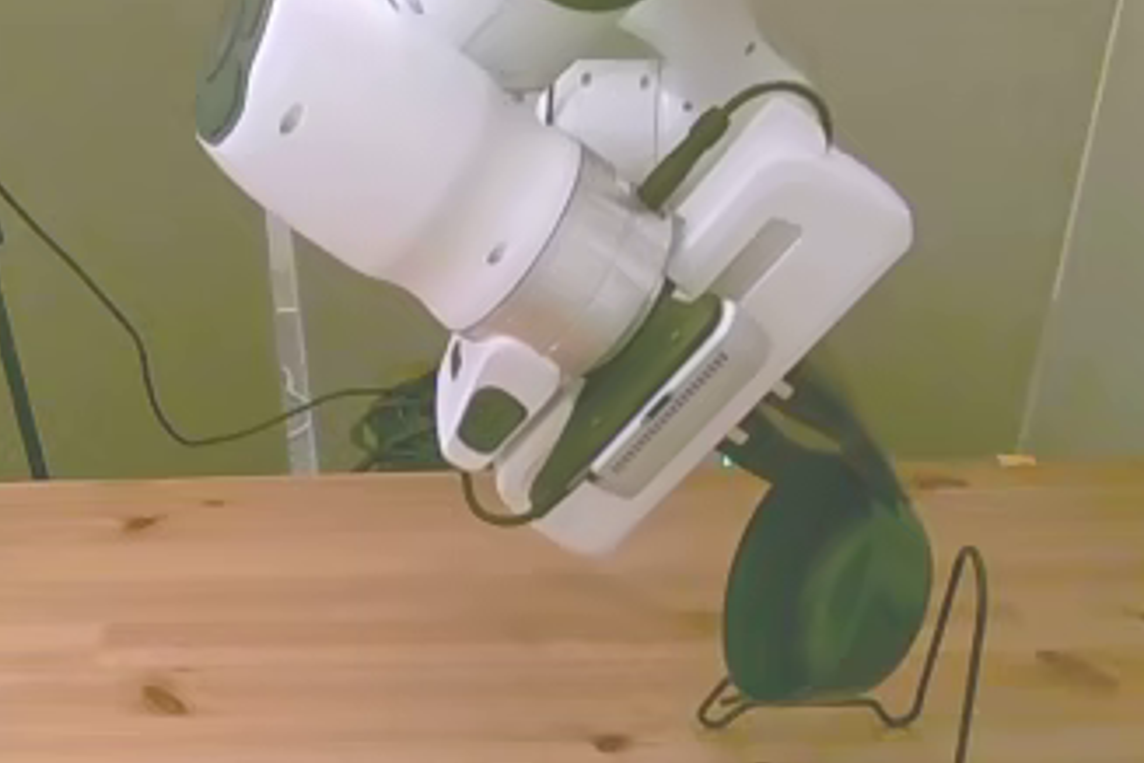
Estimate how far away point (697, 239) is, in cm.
52.2
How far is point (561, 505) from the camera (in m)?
0.60
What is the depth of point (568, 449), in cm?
58.4
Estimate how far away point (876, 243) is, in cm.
52.5
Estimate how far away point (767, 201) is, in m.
0.51
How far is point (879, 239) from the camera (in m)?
0.52
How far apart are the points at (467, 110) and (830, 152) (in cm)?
14.0
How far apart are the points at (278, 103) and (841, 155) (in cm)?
21.2
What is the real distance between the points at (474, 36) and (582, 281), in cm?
9.9
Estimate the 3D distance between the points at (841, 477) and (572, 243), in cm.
18.1
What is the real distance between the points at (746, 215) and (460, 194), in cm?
11.2
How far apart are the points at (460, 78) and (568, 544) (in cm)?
21.0
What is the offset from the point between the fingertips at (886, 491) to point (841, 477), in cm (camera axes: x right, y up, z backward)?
-2.6, 0.5, 2.0
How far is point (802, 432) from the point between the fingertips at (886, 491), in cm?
6.3
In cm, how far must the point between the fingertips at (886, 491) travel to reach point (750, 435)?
8.0
